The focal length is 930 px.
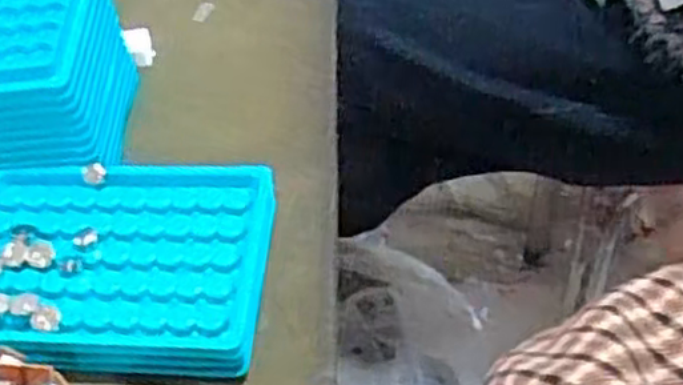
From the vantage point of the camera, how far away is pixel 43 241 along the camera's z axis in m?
0.386

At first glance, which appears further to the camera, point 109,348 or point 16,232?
point 16,232

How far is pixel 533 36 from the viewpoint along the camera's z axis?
66.7 cm

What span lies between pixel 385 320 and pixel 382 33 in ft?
1.442

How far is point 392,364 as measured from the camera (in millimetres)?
999

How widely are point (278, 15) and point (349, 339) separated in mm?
576

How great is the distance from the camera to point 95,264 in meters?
0.379

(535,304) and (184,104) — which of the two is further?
(535,304)

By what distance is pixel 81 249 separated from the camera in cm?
38.2

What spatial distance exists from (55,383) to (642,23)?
1.556 feet

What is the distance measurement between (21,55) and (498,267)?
3.191 feet

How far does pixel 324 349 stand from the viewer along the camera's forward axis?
1.206 feet

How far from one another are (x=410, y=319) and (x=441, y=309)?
41 millimetres

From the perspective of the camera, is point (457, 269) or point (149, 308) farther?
point (457, 269)

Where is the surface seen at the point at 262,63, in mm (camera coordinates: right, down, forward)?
(-42, -69, 497)

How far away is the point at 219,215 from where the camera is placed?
39.4 cm

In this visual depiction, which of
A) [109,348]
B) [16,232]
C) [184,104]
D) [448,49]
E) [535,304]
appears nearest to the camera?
[109,348]

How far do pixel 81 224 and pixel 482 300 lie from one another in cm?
88.0

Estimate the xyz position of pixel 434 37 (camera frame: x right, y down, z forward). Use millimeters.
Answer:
(68, -113, 687)

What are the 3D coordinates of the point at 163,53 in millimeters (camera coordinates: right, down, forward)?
(-99, -77, 508)

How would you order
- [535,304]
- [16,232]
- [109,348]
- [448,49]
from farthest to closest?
1. [535,304]
2. [448,49]
3. [16,232]
4. [109,348]

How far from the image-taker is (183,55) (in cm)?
50.8

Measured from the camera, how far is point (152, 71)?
49.9cm
